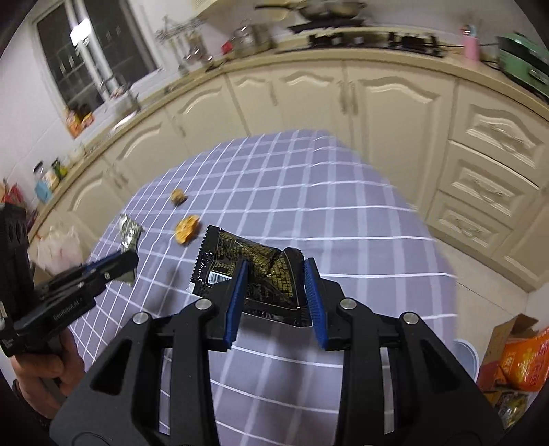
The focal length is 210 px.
- Compute the depth of the surface at (256, 274) in camera coordinates. [centimeters] Number only.
= 12.1
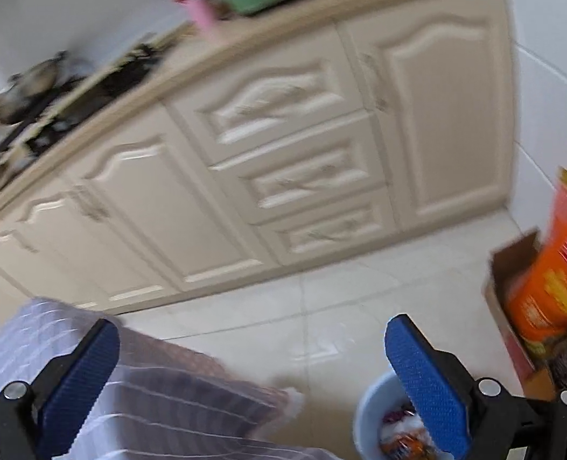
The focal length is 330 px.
- Compute the depth of the surface at (298, 68) in camera coordinates. [centimeters] Number only.
= 62.5
